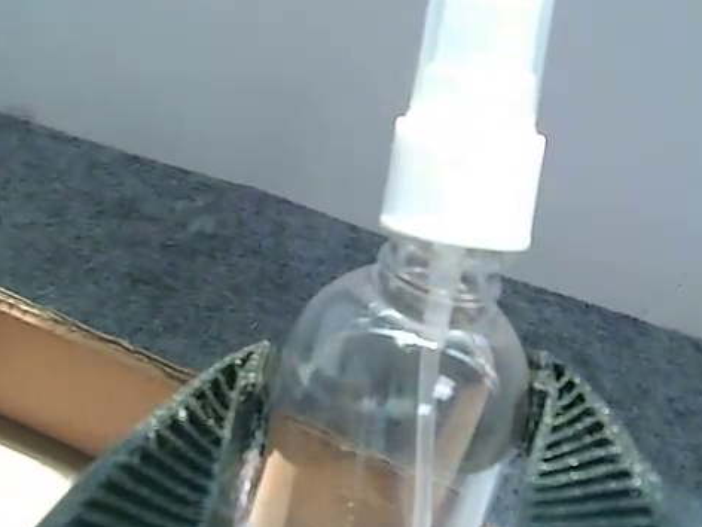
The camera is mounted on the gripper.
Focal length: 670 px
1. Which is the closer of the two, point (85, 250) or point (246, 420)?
point (246, 420)
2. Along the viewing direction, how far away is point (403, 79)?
0.245 metres
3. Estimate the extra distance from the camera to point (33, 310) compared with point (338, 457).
0.054 metres
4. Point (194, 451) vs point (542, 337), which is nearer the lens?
point (194, 451)
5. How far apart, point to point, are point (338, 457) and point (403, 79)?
0.171 metres
